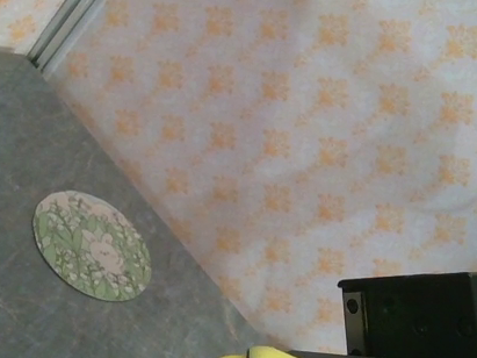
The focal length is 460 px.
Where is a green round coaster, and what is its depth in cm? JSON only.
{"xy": [89, 245], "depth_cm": 60.9}
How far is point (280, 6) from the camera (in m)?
0.715
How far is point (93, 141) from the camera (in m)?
0.778
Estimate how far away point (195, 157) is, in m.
0.818
